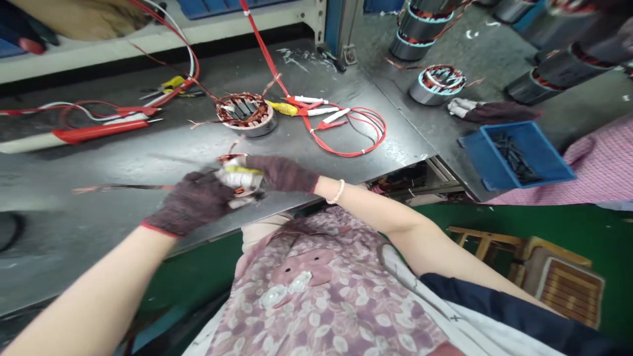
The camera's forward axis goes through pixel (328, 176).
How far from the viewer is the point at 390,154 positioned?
1.282ft

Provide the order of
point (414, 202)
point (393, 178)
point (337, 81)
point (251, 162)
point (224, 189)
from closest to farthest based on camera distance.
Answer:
point (251, 162) < point (224, 189) < point (337, 81) < point (414, 202) < point (393, 178)

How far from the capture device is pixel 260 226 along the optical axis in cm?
46.3

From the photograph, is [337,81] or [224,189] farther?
[337,81]

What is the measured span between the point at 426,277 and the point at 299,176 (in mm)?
229

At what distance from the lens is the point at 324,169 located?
0.36 metres

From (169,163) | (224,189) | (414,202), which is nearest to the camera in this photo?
(224,189)

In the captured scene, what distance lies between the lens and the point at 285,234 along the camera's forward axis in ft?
1.32

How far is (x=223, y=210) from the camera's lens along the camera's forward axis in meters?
0.27

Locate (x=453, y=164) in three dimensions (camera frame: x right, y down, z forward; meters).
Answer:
(0.316, -0.040, 0.393)

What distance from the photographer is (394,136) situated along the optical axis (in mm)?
410

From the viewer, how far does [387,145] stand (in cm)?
39.8

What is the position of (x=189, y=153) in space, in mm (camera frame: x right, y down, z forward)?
(-328, -72, 365)

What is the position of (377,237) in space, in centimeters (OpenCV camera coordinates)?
(10.9, 18.0, 34.5)

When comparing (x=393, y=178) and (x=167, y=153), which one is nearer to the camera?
(x=167, y=153)

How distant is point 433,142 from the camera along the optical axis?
1.335 ft

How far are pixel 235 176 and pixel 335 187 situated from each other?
157 mm

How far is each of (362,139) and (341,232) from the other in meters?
0.32

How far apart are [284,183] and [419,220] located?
23.0 cm

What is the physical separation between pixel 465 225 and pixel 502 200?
77.7 cm

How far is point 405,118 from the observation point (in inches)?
16.89

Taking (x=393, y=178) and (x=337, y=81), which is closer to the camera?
(x=337, y=81)

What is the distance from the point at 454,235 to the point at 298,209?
1045 millimetres
